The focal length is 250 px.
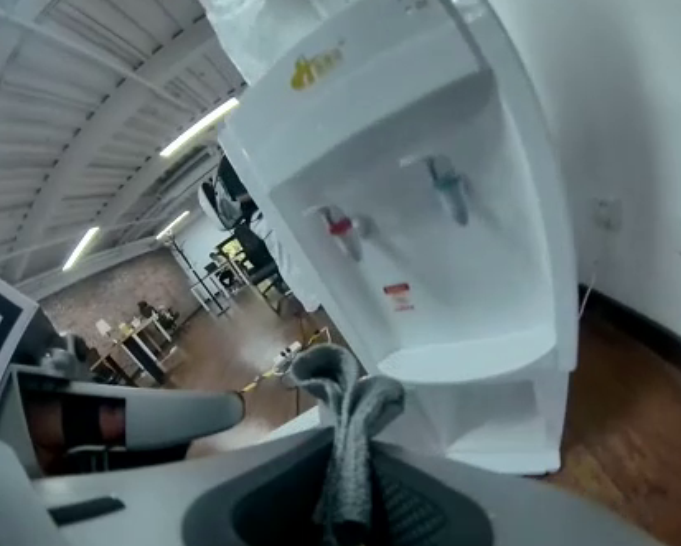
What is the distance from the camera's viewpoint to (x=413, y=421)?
1.470ft

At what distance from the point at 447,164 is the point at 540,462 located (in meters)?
0.635

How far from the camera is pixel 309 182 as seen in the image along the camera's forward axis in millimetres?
265

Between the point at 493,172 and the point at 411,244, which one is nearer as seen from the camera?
the point at 493,172

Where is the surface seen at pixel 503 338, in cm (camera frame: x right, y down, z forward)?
(20.5, 7.9, 26.7)

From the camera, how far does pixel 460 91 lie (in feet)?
0.551

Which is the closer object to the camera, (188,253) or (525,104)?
(525,104)

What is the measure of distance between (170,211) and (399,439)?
5.107 meters

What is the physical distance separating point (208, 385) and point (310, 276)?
2.048 metres

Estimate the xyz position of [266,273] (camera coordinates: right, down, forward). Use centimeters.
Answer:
(-69.1, -0.7, 227.4)

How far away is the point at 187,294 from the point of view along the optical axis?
14.377 feet

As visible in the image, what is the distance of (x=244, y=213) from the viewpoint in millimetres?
1701

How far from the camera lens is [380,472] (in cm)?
7.2

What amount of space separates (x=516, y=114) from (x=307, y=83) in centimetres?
18.1

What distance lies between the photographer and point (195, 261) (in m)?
4.194

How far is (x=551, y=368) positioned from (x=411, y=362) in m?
0.187

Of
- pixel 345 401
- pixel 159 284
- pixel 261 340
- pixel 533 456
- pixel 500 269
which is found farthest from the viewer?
pixel 159 284

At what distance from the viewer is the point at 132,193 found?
3.200 metres

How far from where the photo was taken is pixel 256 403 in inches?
50.48

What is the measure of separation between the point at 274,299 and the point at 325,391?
292.2 centimetres

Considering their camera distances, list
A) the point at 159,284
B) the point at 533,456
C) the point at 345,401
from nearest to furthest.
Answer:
the point at 345,401, the point at 533,456, the point at 159,284

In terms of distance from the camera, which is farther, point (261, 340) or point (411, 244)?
point (261, 340)

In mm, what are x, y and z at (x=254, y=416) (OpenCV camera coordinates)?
(-482, 777, 1189)
